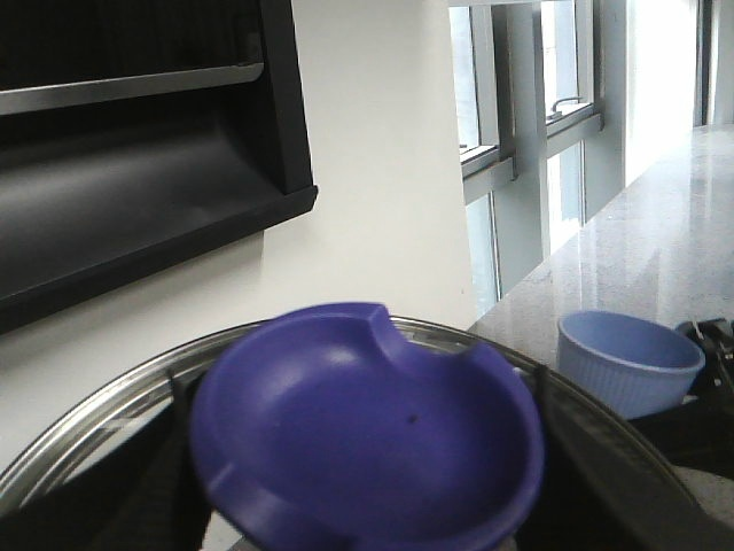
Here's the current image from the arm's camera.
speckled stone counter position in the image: (x=654, y=224)
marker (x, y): no marker in view
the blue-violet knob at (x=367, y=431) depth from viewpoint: 10.6 cm
